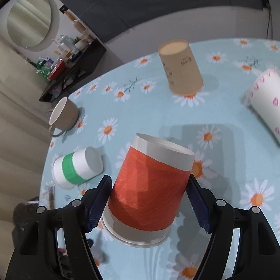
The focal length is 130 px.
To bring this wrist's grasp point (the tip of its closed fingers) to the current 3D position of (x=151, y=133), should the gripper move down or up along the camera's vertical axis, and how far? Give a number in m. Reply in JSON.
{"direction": "up", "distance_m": 0.050}

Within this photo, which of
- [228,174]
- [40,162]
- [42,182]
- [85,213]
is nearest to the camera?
[85,213]

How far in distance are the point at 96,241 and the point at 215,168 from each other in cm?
24.4

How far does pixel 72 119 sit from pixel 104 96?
0.120 m

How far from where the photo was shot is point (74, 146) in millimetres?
335

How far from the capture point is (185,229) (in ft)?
0.449

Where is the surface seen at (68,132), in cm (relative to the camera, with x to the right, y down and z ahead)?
(-23.1, -2.6, 38.6)

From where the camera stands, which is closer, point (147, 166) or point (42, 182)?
point (147, 166)

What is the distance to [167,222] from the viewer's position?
9.5 cm

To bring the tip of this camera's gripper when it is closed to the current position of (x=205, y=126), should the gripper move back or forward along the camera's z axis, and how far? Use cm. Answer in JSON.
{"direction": "forward", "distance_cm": 5.3}

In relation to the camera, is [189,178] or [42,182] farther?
[42,182]

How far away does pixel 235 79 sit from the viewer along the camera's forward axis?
0.182m

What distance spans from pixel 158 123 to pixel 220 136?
0.106 meters

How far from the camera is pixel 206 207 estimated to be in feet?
0.220

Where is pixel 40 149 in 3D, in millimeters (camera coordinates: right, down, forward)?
(-874, 75, 917)

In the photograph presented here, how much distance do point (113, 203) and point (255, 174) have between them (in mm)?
172

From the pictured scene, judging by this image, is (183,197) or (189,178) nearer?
(189,178)

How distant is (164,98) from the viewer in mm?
244

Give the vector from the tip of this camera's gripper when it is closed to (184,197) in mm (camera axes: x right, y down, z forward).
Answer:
(51, 37, 29)

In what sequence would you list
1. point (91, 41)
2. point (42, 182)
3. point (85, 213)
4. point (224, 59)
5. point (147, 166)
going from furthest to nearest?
1. point (91, 41)
2. point (42, 182)
3. point (224, 59)
4. point (147, 166)
5. point (85, 213)

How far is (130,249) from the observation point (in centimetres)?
15.6

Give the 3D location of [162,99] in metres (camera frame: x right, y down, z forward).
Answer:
(0.042, -0.078, 0.245)

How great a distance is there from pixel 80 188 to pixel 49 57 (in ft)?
3.752

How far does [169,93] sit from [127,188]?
206 mm

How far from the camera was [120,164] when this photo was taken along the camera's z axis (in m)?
0.232

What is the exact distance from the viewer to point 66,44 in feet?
2.286

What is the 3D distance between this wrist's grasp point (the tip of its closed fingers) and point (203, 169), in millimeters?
83
